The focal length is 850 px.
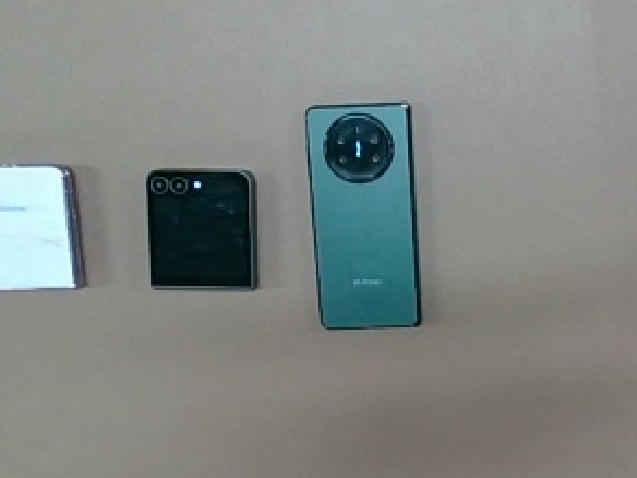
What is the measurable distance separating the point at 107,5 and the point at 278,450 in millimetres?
333

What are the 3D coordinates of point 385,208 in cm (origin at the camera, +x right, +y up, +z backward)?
(4.7, 2.1, -58.9)

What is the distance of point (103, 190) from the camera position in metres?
0.628

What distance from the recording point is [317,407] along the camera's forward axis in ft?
2.061

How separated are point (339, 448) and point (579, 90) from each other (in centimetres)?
31.2

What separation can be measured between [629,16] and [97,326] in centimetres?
43.4

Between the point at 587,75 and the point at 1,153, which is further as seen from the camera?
the point at 1,153

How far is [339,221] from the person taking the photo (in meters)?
0.597

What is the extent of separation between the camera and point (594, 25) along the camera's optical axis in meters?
0.555

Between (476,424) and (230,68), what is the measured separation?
0.307m

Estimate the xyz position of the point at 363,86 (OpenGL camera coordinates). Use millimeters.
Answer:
(32, 104, -587)

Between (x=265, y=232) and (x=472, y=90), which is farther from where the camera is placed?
(x=265, y=232)

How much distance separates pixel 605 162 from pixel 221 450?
13.82 inches

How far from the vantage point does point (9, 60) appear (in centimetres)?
62.3

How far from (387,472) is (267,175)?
23.5 centimetres

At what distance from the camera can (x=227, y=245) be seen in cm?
60.6

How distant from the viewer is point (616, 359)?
0.587m

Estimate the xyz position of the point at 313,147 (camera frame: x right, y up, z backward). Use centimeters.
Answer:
(-0.2, 6.2, -59.0)

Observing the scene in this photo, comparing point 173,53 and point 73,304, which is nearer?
point 173,53

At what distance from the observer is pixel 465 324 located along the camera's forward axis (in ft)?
1.973

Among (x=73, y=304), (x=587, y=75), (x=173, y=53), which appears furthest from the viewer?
(x=73, y=304)

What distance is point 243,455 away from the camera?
643mm

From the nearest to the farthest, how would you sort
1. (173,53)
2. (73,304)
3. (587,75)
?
(587,75)
(173,53)
(73,304)
